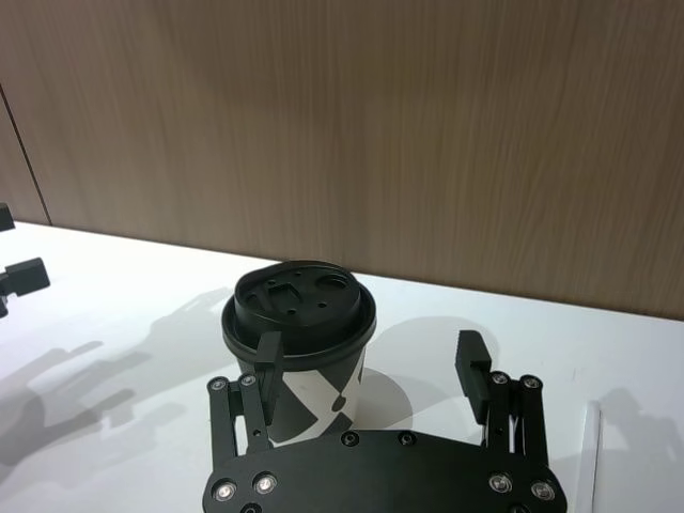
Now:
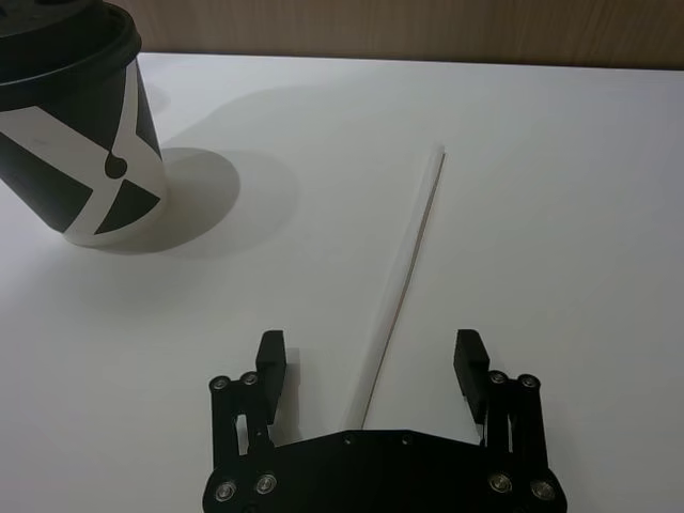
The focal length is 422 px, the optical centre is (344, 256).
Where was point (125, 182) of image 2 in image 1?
[340, 414]
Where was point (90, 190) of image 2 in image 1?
[316, 419]
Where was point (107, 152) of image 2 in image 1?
[338, 393]
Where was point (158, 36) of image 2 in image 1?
[334, 258]
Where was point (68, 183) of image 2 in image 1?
[305, 414]
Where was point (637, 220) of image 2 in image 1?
out of view
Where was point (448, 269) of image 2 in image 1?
out of view
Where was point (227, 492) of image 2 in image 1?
on the gripper
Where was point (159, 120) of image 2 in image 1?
hidden
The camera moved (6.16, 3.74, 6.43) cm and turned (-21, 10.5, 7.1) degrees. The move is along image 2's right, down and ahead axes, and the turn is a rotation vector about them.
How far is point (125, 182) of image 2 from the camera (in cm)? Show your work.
Same point in image 1: (340, 414)
Lens distortion: small
With the camera's turn undone = (340, 414) rotated by (21, -10.5, -7.1) degrees = (273, 258)
Disparity in x = 273 - 125 = 148 px
Pixels from centre = 273 - 344 = -71 px
Depth = (focal length * move right - pixels from centre * move ahead) / disparity = (422 * 6.16 - (-71) * 6.43) / 148 = (2599.52 - (-456.53)) / 148 = 3056.05 / 148 = 20.6 cm
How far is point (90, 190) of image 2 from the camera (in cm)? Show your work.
Same point in image 1: (316, 419)
Lens distortion: small
With the camera's turn undone = (316, 419) rotated by (21, -10.5, -7.1) degrees = (251, 266)
Disparity in x = 251 - 90 = 161 px
Pixels from centre = 251 - 344 = -93 px
Depth = (focal length * move right - pixels from centre * move ahead) / disparity = (422 * 6.16 - (-93) * 6.43) / 161 = (2599.52 - (-597.99)) / 161 = 3197.51 / 161 = 19.9 cm
